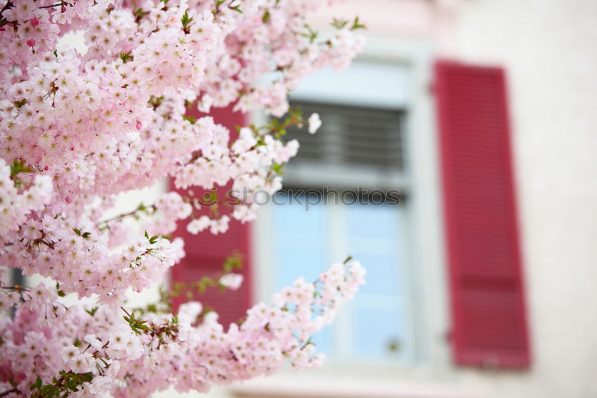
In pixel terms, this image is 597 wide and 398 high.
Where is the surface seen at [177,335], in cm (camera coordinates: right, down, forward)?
(-38, 43, 306)

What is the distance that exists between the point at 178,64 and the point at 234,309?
3.16 metres

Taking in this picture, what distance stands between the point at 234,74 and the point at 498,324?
2948 mm

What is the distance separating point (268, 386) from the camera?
5.49 metres

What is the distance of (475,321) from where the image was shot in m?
6.03

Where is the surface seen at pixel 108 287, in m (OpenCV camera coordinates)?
(-0.56, 0.26, 2.86)

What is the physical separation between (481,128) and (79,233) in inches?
166

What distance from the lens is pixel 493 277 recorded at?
6.16 m

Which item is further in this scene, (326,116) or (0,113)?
(326,116)

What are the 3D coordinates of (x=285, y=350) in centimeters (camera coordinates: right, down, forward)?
(-5, 54, 343)

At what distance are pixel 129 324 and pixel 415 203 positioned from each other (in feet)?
12.2

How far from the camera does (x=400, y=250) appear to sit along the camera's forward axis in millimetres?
6422

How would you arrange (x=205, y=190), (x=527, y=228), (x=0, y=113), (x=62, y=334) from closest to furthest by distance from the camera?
1. (x=0, y=113)
2. (x=62, y=334)
3. (x=205, y=190)
4. (x=527, y=228)

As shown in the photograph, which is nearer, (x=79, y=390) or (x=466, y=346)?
(x=79, y=390)

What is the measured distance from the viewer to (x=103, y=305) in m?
3.20

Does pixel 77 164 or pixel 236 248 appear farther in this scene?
pixel 236 248

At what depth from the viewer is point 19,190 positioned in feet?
8.98

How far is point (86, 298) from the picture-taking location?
359 centimetres

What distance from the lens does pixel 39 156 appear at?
106 inches

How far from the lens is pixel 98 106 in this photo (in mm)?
2611

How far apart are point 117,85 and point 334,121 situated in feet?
12.9

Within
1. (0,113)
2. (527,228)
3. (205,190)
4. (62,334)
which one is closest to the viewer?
(0,113)

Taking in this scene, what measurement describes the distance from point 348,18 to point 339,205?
128 cm
